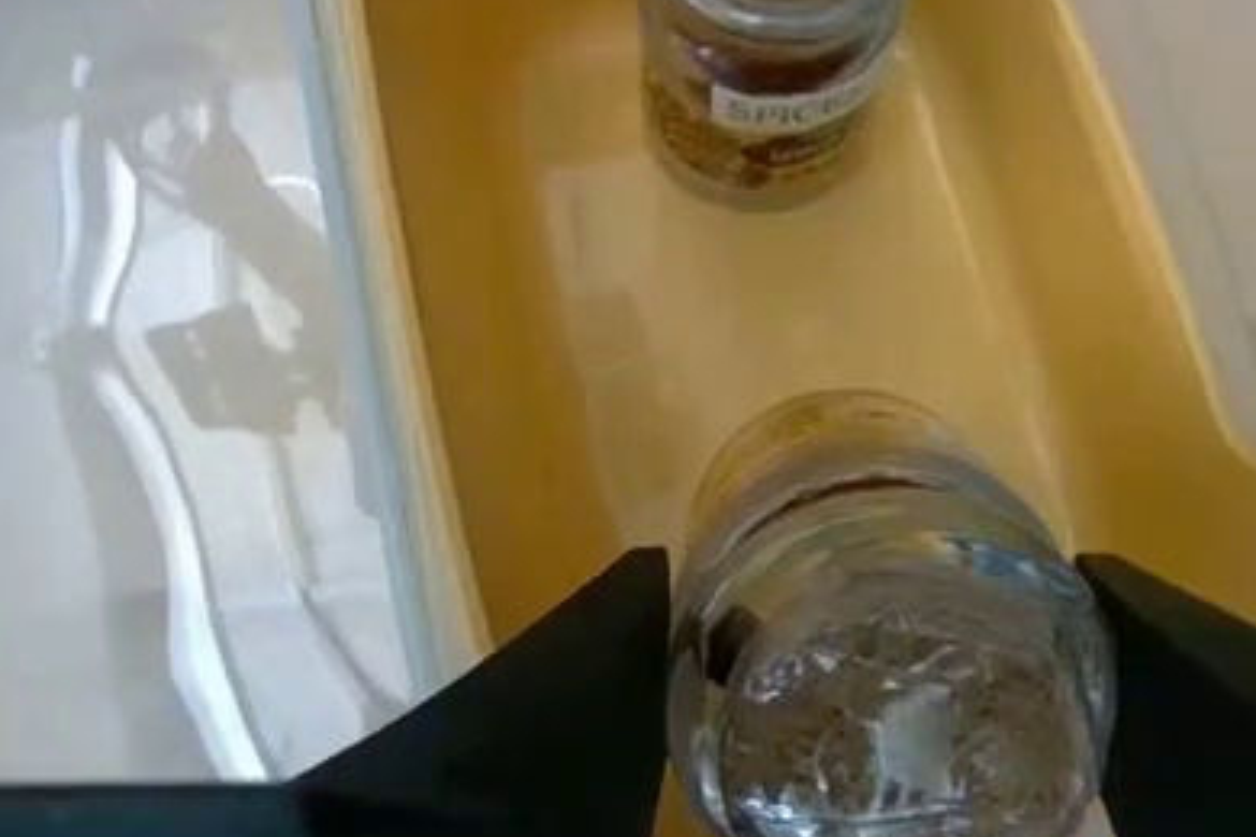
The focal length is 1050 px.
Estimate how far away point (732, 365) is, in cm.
18.1
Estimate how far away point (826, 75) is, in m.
0.15
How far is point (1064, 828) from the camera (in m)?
0.08
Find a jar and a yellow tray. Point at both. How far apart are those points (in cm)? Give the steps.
Jar: at (893, 639), depth ≈ 8.0 cm
Yellow tray: at (623, 313), depth ≈ 18.2 cm
Difference across the image ≈ 4.8 cm
Depth difference = 18.2 - 8.0 = 10.2 cm
Total distance = √(difference across the image² + depth difference²) = √(4.8² + 10.2²) = 11.3 cm
